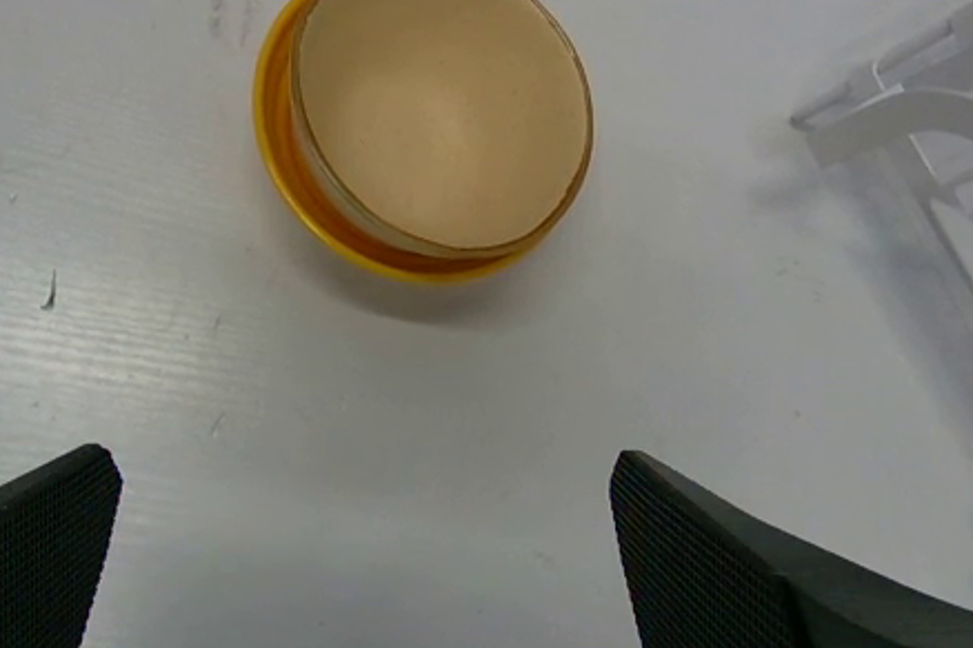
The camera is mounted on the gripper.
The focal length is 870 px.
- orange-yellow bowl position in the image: [440, 112]
